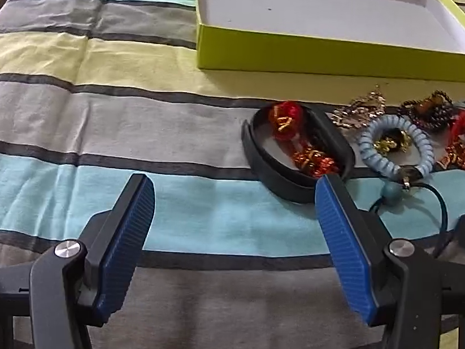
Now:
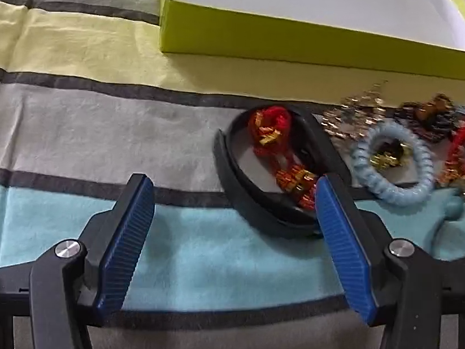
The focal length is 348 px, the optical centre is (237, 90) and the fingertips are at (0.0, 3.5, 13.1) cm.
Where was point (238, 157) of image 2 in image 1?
[262, 142]
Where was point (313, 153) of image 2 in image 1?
[323, 138]
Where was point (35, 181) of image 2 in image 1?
[100, 161]
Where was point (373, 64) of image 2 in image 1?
[381, 72]
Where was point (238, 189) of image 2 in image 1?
[262, 165]
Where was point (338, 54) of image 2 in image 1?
[349, 64]
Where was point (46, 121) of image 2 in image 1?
[108, 119]
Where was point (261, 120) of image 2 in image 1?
[278, 111]
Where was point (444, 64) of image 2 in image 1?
[446, 68]
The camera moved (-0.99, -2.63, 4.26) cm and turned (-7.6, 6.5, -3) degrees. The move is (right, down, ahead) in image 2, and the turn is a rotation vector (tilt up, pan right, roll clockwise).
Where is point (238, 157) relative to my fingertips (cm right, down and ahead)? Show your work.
Match in image 1: (262, 142)
Lens distortion: small
Corrected for the turn = (262, 142) rotated by (7.6, -6.5, 3) degrees = (221, 96)
Disparity in y = 96 - 157 = -61 px
Pixels from centre = 96 - 90 = 6 px
Depth = (focal length × move down - pixels from centre × move ahead) / disparity = (348 × (-2.63) - 6 × 4.26) / (-61) = (-915.24 - 25.56) / (-61) = -940.8 / (-61) = 15.4 cm
Right of the camera = (x - centre x) × depth / focal length = (238 - 237) × 15.4 / 348 = 0.0 cm
Down from the camera = (y - centre y) × depth / focal length = (157 - 90) × 15.4 / 348 = 3.0 cm
From the fingertips = (right, down, depth) - fingertips = (0.0, 3.0, 15.4) - (0.0, 3.5, 13.1) = (0.0, -0.5, 2.3) cm
Between the fingers? no
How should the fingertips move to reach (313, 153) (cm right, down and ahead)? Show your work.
Match in image 1: (323, 138)
Lens distortion: small
Corrected for the turn = (323, 138) rotated by (7.6, -6.5, 3) degrees = (280, 94)
Disparity in y = 94 - 153 = -59 px
Pixels from centre = 94 - 90 = 4 px
Depth = (focal length × move down - pixels from centre × move ahead) / disparity = (348 × (-2.63) - 4 × 4.26) / (-59) = (-915.24 - 17.04) / (-59) = -932.28 / (-59) = 15.8 cm
Right of the camera = (x - centre x) × depth / focal length = (313 - 237) × 15.8 / 348 = 3.5 cm
Down from the camera = (y - centre y) × depth / focal length = (153 - 90) × 15.8 / 348 = 2.9 cm
From the fingertips = (right, down, depth) - fingertips = (3.5, 2.9, 15.8) - (0.0, 3.5, 13.1) = (3.5, -0.6, 2.7) cm
Between the fingers? no
